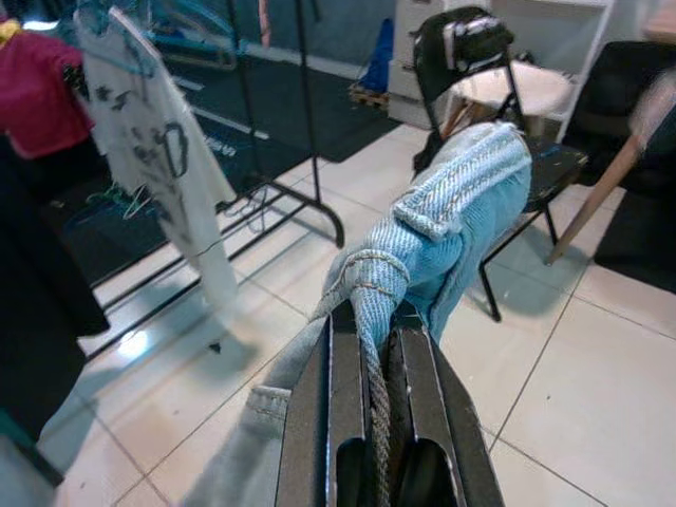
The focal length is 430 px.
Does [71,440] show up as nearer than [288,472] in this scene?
No

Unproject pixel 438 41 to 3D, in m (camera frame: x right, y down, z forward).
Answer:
(0.260, -0.560, 1.142)

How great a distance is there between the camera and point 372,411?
0.244ft

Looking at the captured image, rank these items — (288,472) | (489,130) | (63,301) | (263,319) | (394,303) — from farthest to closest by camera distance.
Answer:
(263,319)
(63,301)
(489,130)
(394,303)
(288,472)

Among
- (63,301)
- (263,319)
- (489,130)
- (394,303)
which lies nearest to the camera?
(394,303)

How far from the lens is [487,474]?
2.50 inches

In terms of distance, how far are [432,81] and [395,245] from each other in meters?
1.135

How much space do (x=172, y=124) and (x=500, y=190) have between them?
739 mm

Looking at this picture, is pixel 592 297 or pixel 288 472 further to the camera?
pixel 592 297

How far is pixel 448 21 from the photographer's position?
113.7 centimetres

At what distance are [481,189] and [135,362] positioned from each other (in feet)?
3.941

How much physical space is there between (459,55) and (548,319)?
78.6 centimetres

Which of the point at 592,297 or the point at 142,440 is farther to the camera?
the point at 592,297

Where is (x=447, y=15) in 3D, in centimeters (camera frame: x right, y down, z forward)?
(28.5, -63.6, 115.0)

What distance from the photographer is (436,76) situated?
1.149m

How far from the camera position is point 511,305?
1285mm

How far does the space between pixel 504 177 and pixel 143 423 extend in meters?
1.101

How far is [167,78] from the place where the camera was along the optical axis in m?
0.722

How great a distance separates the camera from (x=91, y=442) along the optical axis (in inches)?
38.32

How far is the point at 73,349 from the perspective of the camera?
0.910 m

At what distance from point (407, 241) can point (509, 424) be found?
1072 mm

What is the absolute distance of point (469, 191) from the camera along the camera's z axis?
12.6 centimetres

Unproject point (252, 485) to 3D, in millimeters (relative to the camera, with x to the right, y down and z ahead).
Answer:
(-25, 65, 118)
